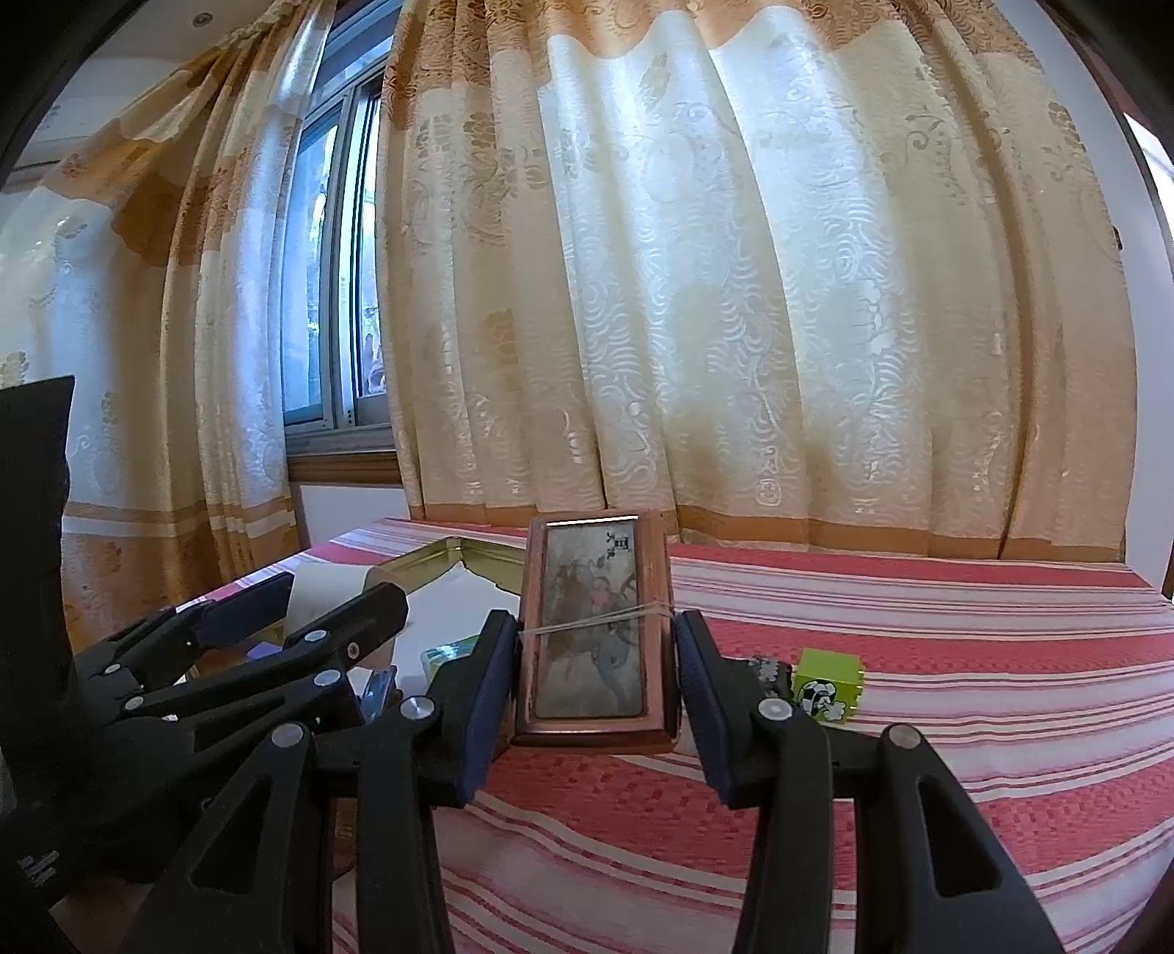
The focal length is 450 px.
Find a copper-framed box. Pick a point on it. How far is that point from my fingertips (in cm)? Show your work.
Where the fingertips would meet: at (596, 629), depth: about 12.9 cm
Copper-framed box: at (560, 707), depth: about 10.1 cm
Ahead = object depth - fingertip depth = 10.1 - 12.9 = -2.8 cm
Right of the fingertips: about -0.9 cm
Down from the fingertips: about 1.2 cm
Straight-line distance = sqrt(ahead^2 + right^2 + down^2) = sqrt((-2.8)^2 + (-0.9)^2 + 1.2^2) = 3.2 cm
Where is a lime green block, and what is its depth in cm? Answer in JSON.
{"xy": [825, 680], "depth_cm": 21.5}
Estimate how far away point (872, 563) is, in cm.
42.2
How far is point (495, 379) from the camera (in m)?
0.559
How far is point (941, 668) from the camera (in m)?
0.236
